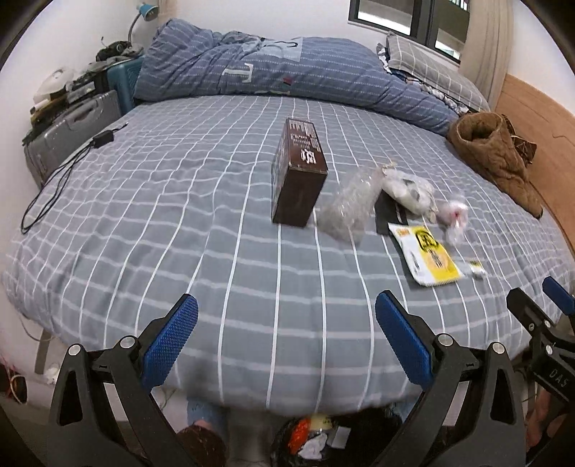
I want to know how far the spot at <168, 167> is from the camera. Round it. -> Roughly 14 in
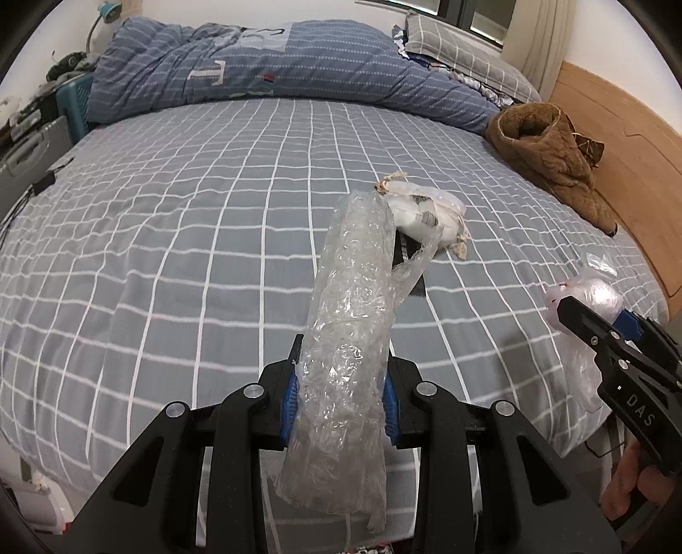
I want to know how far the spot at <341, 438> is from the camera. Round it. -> Roughly 3 in
